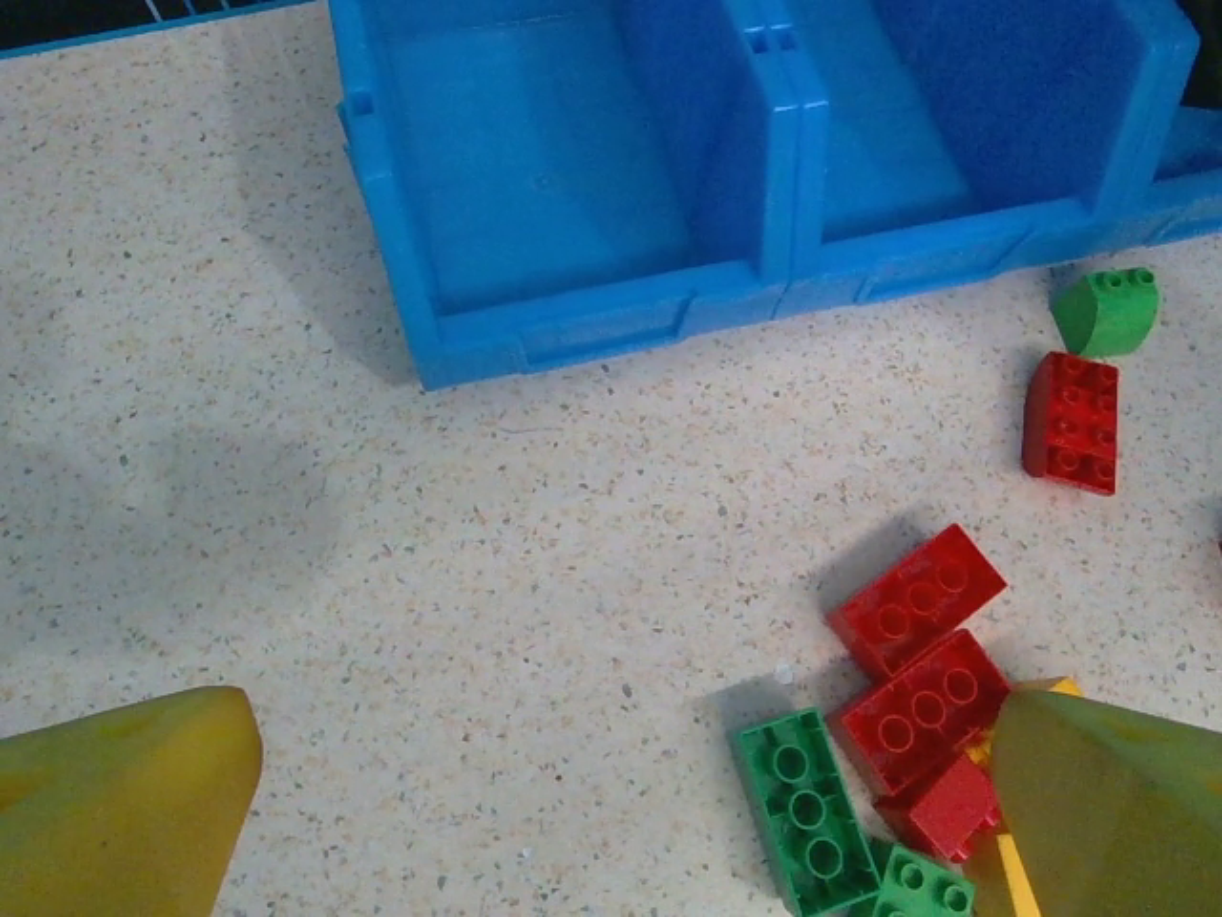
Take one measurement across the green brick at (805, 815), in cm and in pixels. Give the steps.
True size ≈ 3.4 cm
Edge pixels: (759, 831), (848, 801)
Size in the image = √((848 − 759)² + (831 − 801)²) = 94 px
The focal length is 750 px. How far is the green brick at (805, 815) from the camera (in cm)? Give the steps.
Depth = focal length × true size / size in the image = 750 × 3.4 / 94 = 27.1 cm
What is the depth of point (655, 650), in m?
0.300
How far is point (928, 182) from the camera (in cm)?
38.8
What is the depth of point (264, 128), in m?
0.380
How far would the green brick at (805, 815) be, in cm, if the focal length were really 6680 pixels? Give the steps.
Depth = focal length × true size / size in the image = 6680 × 3.4 / 94 = 241.6 cm
